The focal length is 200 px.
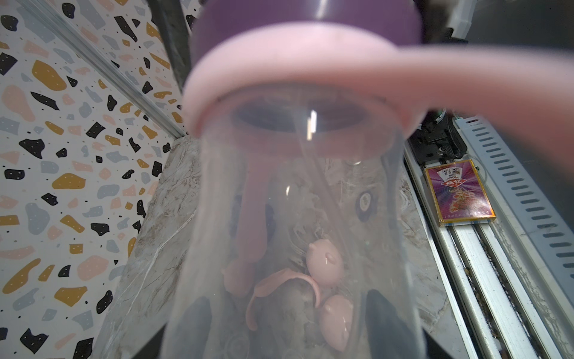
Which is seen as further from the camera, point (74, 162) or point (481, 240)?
point (74, 162)

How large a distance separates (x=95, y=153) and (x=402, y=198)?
76.5 centimetres

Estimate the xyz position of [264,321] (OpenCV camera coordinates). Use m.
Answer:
(-0.020, 0.132, 0.210)

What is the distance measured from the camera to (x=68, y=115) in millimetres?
514

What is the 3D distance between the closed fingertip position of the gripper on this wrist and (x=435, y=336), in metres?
0.272

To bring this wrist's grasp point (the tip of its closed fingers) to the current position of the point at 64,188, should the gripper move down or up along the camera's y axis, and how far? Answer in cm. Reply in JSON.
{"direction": "up", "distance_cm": 4.9}

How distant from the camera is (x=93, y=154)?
1.813ft

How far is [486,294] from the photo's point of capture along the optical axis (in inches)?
9.81

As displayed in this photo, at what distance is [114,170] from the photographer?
0.598m

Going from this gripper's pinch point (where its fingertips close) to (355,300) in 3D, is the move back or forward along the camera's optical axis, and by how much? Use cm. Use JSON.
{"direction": "back", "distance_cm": 2.5}

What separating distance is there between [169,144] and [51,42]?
362 millimetres

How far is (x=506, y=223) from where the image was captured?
274mm

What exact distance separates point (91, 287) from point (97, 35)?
626 mm

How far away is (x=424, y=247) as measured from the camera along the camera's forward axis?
298mm

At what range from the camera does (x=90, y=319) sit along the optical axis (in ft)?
1.555

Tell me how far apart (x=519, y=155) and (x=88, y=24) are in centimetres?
97.6

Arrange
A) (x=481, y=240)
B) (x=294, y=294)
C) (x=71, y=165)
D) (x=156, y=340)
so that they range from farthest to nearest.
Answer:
(x=71, y=165), (x=481, y=240), (x=294, y=294), (x=156, y=340)

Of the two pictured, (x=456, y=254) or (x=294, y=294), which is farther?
(x=456, y=254)

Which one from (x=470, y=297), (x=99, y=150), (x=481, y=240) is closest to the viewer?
(x=470, y=297)

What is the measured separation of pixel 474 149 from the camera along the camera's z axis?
33.8 centimetres

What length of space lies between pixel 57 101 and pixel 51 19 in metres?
0.193

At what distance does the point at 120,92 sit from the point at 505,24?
1.036 meters

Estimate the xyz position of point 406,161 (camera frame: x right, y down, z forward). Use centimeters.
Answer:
(23.0, -4.5, 37.6)

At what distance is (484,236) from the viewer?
27.9 centimetres

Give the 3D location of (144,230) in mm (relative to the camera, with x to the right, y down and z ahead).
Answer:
(-403, 118, 580)

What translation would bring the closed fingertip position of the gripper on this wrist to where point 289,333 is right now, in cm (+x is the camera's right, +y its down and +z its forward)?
(0.4, 5.3, 5.6)

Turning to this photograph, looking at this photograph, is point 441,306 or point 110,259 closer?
point 441,306
